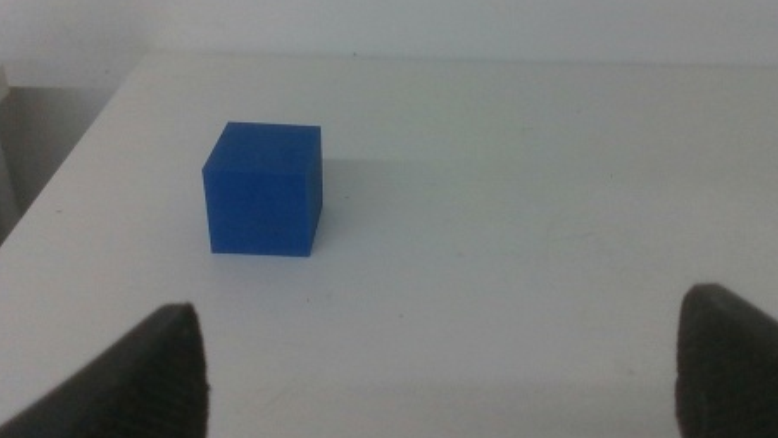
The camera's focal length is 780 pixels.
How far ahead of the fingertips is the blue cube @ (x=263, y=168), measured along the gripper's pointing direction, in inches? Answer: That'd be 10.1 in.
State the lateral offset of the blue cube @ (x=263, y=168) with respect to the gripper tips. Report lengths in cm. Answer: Around 8.3 cm left.
